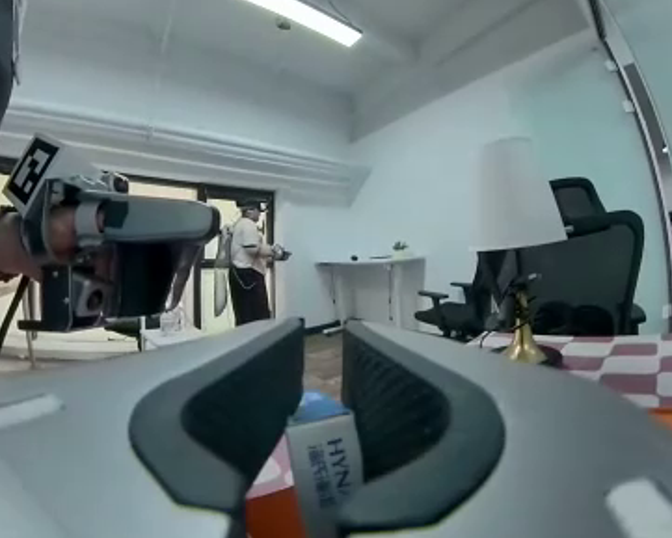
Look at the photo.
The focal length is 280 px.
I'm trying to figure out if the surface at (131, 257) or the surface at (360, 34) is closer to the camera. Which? the surface at (131, 257)
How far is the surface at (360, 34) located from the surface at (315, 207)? 7.1 feet
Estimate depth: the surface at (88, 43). 5.4 feet
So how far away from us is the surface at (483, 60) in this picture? 6.6 feet
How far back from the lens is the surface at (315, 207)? 11.7 feet
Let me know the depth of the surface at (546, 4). 4.6 feet
